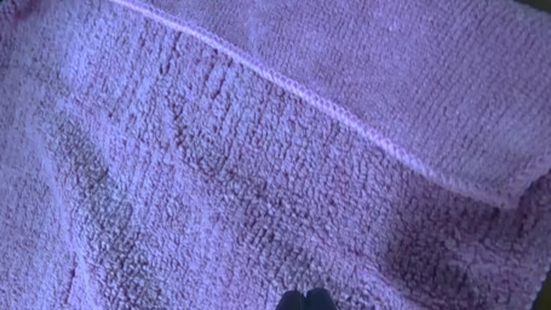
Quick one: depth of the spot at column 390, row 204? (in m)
~0.121m
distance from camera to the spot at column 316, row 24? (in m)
~0.140m
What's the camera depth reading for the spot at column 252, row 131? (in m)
~0.150m
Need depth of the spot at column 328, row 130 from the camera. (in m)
~0.135m
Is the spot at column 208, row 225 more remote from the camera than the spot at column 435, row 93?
yes
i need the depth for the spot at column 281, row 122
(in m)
~0.145m
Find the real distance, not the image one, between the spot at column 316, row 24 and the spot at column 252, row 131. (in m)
~0.045m
